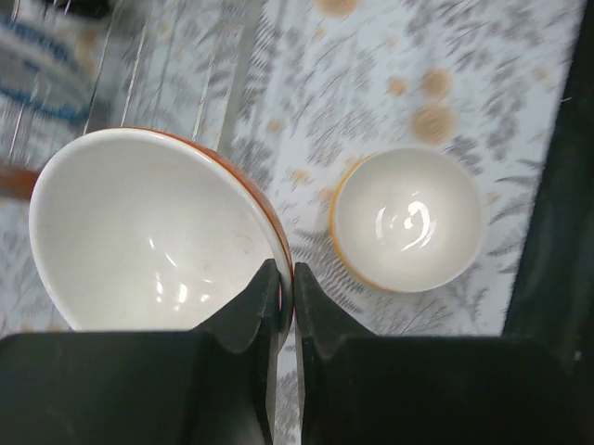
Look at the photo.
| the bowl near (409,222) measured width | 5.0 inches. |
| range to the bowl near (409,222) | 14.1 inches. |
